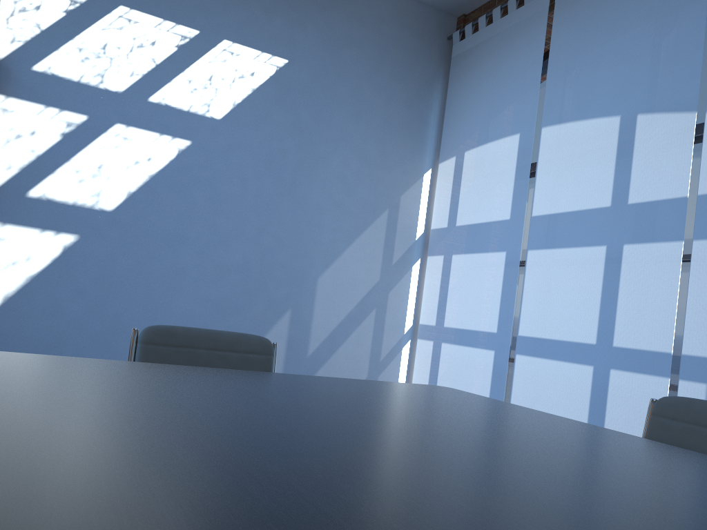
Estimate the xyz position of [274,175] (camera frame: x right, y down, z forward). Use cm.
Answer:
(-65, -93, 500)

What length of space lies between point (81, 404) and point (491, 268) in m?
3.98

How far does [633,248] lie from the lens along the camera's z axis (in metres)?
3.64

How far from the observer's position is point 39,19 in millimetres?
4201

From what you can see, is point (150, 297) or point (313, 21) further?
point (313, 21)

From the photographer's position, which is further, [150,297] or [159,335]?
[150,297]

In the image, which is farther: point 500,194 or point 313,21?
point 313,21

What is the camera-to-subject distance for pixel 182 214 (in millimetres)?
4663

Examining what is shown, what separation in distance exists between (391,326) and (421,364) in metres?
0.43

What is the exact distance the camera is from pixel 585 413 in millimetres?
3791

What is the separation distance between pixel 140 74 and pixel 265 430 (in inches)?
162

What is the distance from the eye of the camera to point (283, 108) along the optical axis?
16.5 feet

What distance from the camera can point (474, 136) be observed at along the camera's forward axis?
5.19m

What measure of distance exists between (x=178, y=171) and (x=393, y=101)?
81.1 inches

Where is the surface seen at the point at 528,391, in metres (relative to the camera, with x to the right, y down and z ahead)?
(1.21, 0.71, 4.24)

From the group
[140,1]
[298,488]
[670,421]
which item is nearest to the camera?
[298,488]

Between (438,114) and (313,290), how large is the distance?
6.80 ft

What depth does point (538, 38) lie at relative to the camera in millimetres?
4644

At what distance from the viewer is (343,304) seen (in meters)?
5.30

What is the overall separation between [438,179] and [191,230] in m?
2.28

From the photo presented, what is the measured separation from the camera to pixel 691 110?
11.2 feet

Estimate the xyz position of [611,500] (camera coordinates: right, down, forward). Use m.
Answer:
(0.38, 0.31, 0.90)

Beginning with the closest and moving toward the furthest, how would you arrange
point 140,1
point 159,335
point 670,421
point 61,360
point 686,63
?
point 61,360
point 670,421
point 159,335
point 686,63
point 140,1
